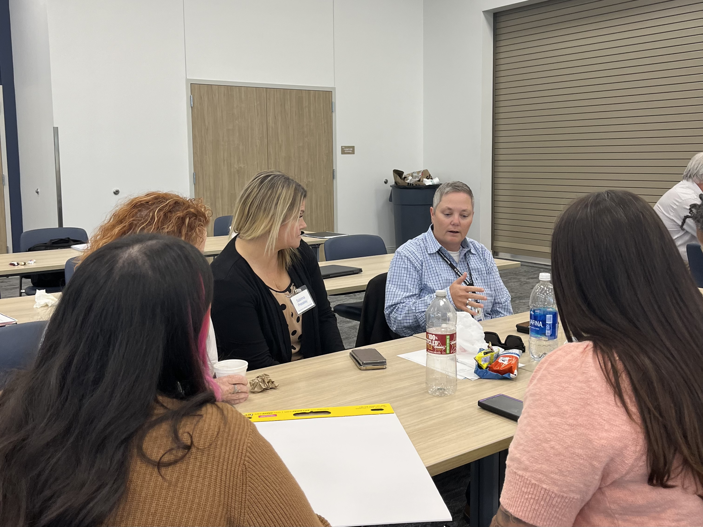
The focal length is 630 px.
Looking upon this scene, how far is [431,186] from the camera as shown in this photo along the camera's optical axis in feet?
27.2

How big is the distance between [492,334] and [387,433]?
930 mm

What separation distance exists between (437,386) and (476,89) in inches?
275

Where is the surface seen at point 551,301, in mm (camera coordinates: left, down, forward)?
(-758, 145, 2379)

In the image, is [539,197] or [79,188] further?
[539,197]

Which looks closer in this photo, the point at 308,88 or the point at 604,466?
the point at 604,466

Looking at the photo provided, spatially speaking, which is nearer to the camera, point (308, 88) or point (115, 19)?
point (115, 19)

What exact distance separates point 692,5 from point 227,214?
5.48m

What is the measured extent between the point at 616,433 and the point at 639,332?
7.2 inches

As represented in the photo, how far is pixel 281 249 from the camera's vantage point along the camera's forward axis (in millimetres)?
2586

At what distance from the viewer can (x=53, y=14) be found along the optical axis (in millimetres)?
6199

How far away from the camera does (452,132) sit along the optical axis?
28.3 ft

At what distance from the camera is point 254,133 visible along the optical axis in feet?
25.1

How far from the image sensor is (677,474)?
982 millimetres

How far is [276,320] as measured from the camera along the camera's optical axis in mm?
2463

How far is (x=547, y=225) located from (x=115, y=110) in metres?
5.27

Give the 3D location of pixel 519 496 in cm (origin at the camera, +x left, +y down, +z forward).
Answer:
(-27, 38, 102)

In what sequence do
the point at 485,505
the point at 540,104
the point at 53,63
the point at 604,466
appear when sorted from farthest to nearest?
the point at 540,104
the point at 53,63
the point at 485,505
the point at 604,466

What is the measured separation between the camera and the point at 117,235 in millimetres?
2084

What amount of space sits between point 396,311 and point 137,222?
120 centimetres

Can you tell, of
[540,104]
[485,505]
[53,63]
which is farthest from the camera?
[540,104]

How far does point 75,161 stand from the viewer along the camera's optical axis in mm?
6527

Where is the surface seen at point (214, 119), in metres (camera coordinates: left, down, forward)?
(1.60, -1.69, 7.34)
